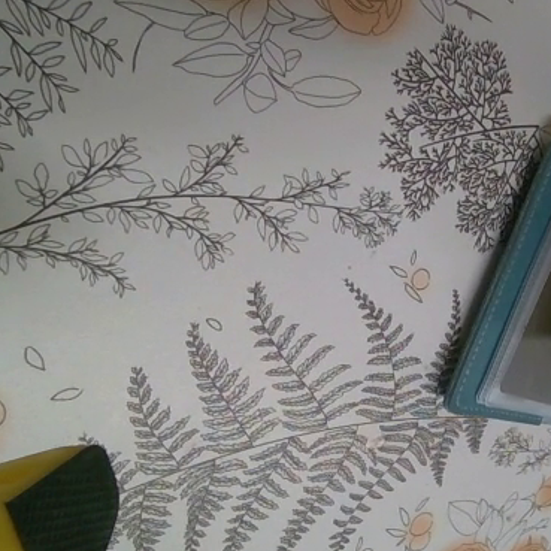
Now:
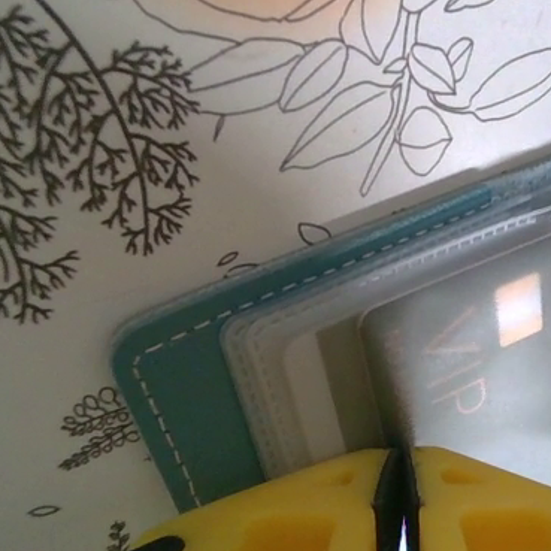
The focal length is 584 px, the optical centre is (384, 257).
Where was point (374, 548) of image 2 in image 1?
on the gripper
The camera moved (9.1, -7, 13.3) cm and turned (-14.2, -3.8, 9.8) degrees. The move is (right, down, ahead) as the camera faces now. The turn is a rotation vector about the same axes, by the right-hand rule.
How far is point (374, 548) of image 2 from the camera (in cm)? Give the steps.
In image 1: it moves with the camera, so can't triangulate
Estimated depth ≈ 6.1 cm
